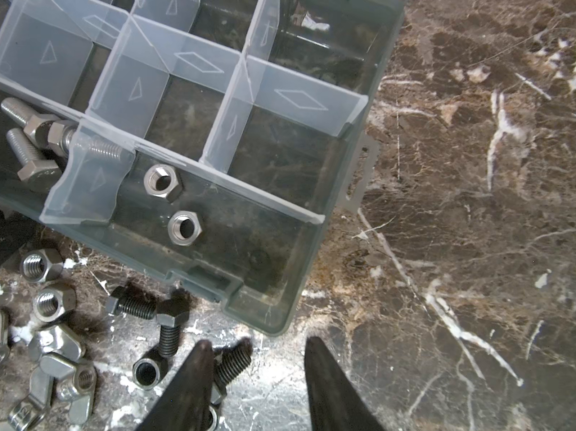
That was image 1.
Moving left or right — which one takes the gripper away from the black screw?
Right
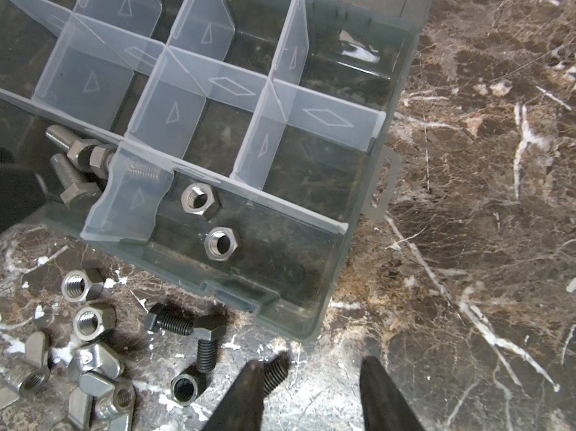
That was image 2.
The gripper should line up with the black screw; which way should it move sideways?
Left
